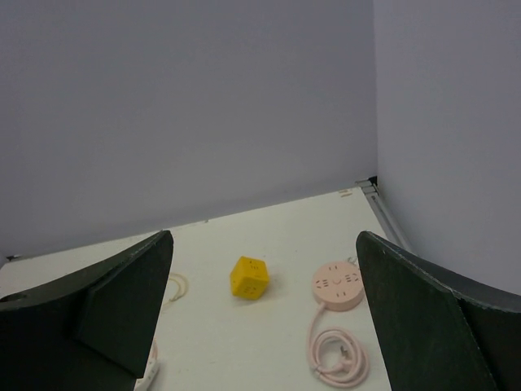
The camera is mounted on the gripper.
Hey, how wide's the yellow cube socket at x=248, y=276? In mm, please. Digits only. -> 81
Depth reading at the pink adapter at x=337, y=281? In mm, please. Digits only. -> 628
